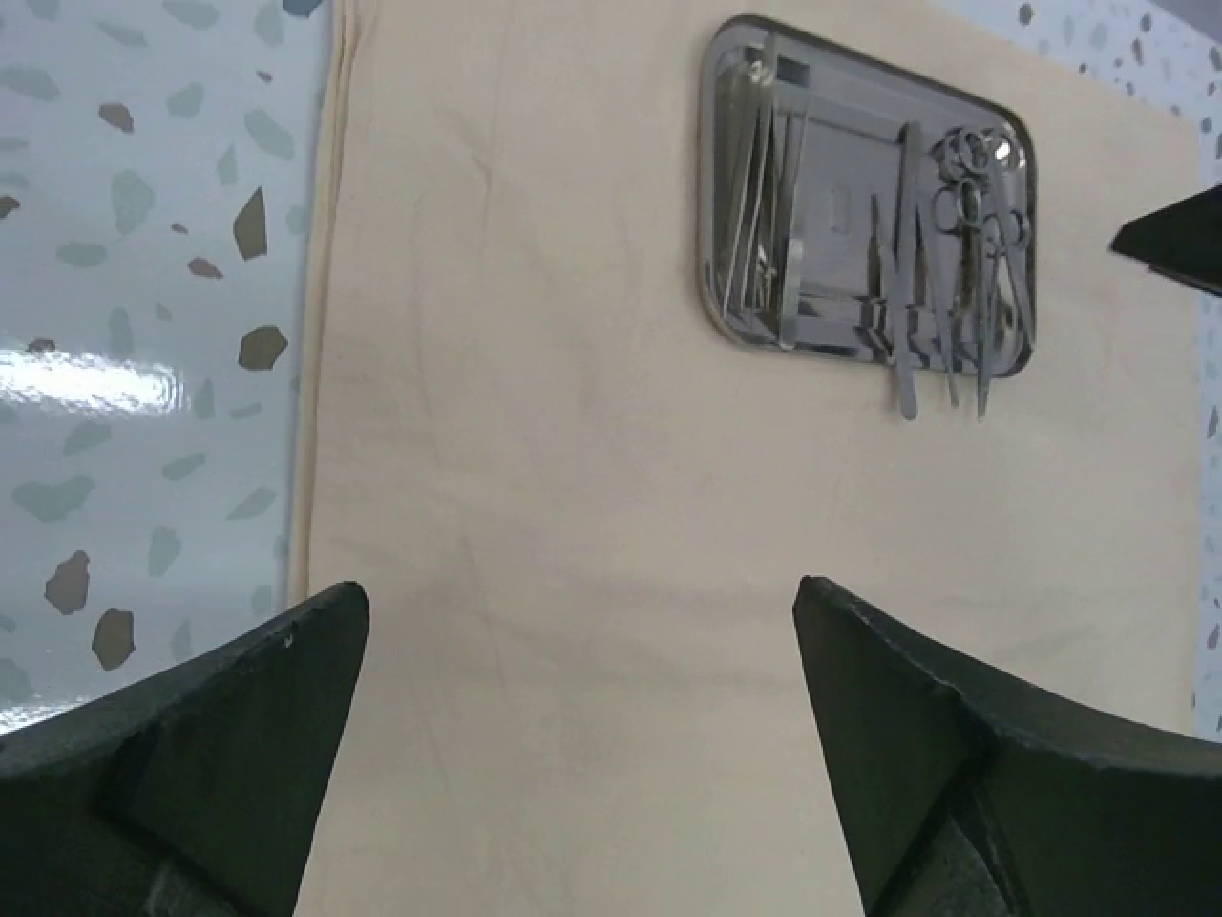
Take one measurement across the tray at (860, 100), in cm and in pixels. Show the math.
Real size ~ 16.6 cm
Opposite edges: (850, 358), (883, 63)
Size in the image = sqrt((883 - 850)**2 + (358 - 63)**2) = 297 px
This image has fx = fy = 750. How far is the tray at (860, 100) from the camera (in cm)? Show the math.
Depth = focal length * real size / size in the image = 750 * 16.6 / 297 = 41.9 cm
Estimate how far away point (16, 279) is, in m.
0.240
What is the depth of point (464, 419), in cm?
30.7
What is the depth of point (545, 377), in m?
0.323
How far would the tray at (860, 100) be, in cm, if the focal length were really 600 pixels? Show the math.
Depth = focal length * real size / size in the image = 600 * 16.6 / 297 = 33.5 cm
